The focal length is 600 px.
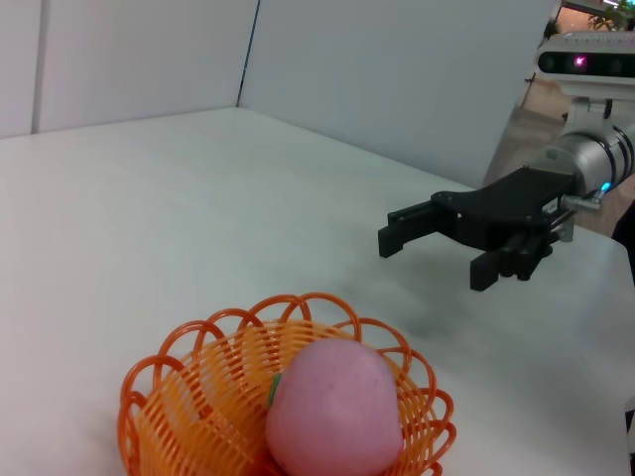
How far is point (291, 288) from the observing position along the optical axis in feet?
0.548

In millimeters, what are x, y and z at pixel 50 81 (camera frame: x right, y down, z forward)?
(-91, -56, 214)

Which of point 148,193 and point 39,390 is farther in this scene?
point 148,193

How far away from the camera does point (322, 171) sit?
27.2 centimetres

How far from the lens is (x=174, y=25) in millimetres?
262

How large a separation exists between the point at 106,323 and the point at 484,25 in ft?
0.758

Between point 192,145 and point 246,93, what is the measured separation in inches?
3.64

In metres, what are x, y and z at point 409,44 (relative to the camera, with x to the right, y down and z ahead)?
(0.048, -0.098, 0.301)

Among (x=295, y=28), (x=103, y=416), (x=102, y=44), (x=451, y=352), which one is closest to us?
(x=103, y=416)

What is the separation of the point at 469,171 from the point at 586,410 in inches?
7.14

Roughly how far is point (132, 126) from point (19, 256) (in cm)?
12.2

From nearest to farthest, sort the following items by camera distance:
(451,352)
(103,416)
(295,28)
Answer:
(103,416), (451,352), (295,28)

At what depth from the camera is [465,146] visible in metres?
0.309

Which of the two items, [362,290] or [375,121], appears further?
[375,121]

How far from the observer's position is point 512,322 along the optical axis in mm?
182

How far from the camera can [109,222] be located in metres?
0.174

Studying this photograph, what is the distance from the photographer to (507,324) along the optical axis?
0.590 feet

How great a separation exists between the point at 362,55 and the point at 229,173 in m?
0.117

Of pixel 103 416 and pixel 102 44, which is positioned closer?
pixel 103 416

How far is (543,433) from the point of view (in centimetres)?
13.6

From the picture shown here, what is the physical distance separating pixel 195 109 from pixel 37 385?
0.214 m

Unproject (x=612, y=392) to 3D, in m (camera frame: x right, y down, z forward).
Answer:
(0.079, 0.040, 0.160)

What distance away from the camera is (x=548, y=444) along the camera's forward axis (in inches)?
5.23
